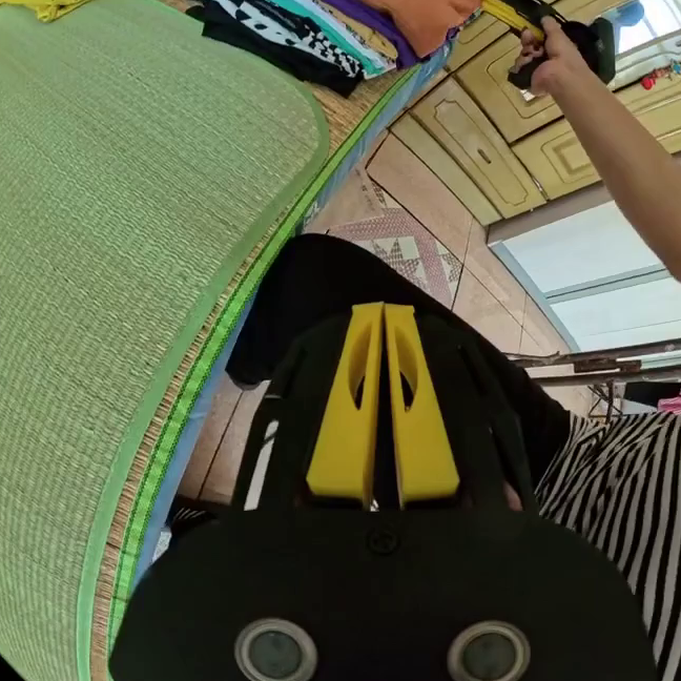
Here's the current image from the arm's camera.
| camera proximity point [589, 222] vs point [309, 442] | Point [309, 442] |
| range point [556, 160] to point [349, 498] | 62 inches |
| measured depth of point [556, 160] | 38 inches |
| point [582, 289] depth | 57 inches |
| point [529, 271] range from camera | 62 inches |
